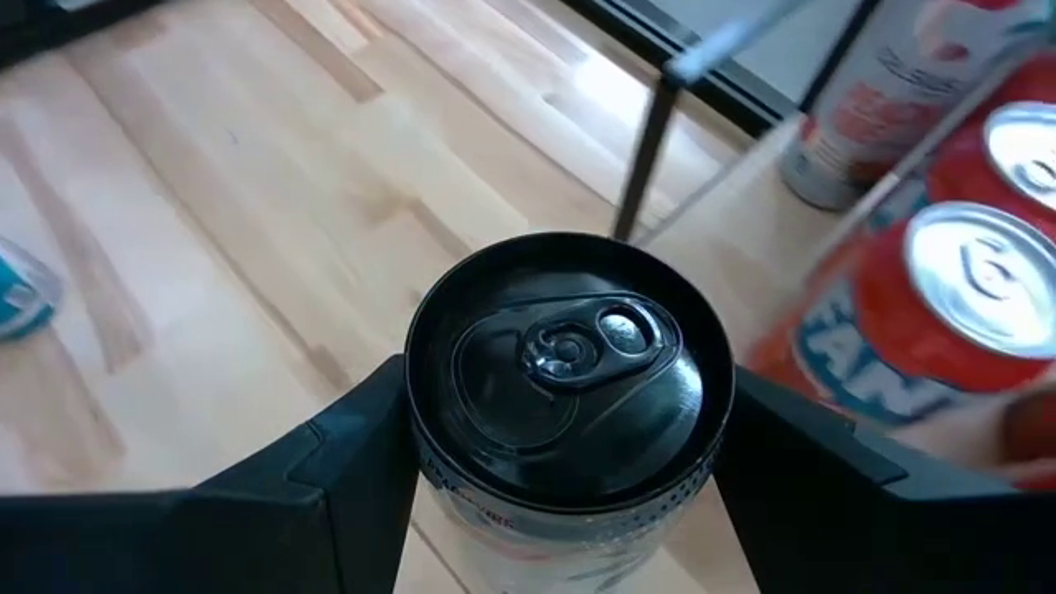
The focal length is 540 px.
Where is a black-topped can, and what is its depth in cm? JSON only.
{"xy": [570, 360], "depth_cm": 8.8}
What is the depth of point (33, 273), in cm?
30.5
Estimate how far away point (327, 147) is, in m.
0.386
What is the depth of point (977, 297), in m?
0.161
